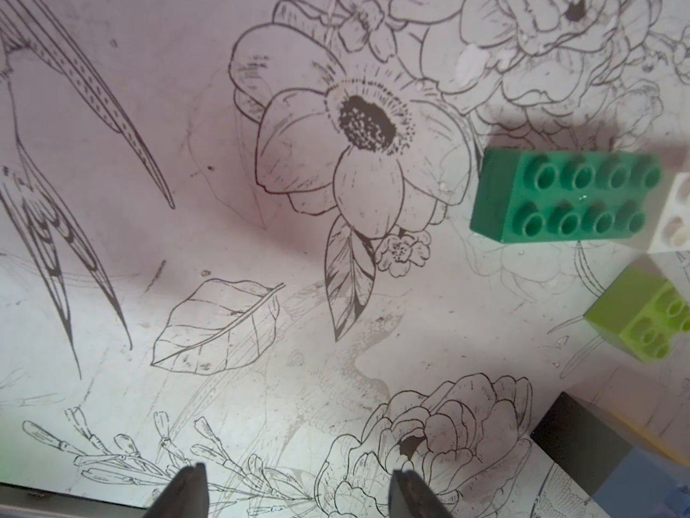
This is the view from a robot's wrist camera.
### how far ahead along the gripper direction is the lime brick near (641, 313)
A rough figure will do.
8 cm

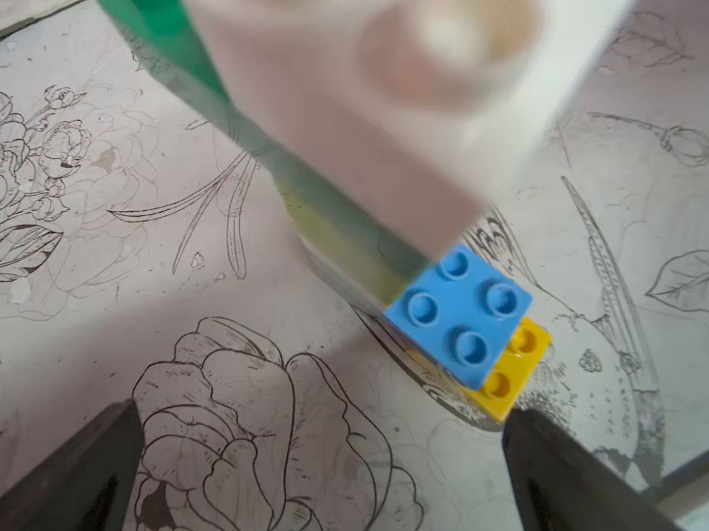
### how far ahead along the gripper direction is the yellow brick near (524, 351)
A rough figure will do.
3 cm

